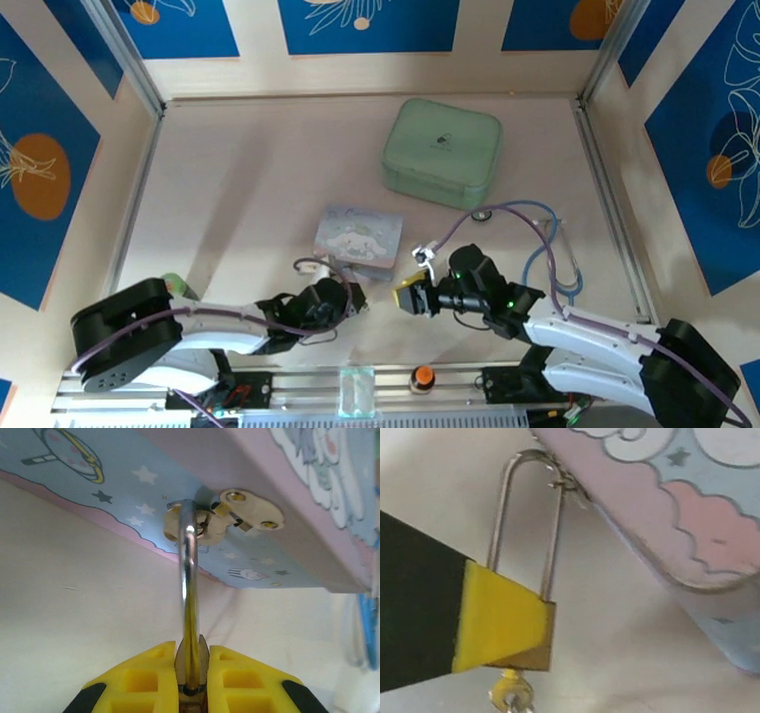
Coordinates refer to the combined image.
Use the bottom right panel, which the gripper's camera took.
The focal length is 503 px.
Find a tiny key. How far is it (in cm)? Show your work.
Position in the image: (513, 698)
Edge pixels: (504, 712), (532, 687)
Apparent size = √((532 − 504)² + (712 − 687)²) = 38 px
Real size ≈ 1.5 cm
Depth = focal length × real size / apparent size = 503 × 1.5 / 38 = 19.9 cm
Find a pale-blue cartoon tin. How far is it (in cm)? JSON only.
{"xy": [712, 453], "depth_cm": 12.3}
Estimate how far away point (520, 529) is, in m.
0.25
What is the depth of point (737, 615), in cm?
12.3
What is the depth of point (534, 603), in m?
0.17
